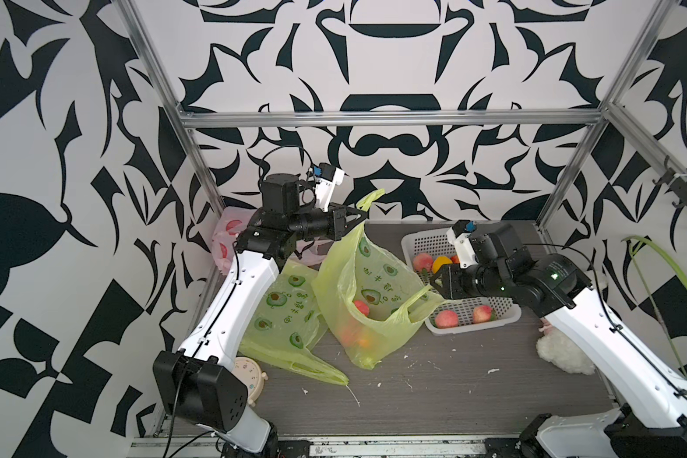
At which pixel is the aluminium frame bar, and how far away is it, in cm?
(187, 117), 93.0 cm
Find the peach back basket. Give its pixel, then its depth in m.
(482, 313), 0.925 m
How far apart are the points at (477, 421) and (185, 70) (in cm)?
115.2
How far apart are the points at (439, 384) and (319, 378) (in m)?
0.31
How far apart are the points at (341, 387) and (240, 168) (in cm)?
75.7
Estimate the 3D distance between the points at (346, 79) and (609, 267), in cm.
89.0
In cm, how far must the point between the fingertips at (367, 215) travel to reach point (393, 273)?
15.1
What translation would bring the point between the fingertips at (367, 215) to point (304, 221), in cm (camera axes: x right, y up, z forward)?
-11.7, -2.3, -9.3
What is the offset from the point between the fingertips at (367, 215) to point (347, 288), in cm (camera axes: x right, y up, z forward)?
-4.4, -16.1, 2.2
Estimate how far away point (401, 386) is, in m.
0.86
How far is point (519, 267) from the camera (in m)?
0.50
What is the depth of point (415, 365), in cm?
89.3
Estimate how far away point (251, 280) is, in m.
0.50
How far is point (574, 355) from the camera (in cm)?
82.6
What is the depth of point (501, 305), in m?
0.95
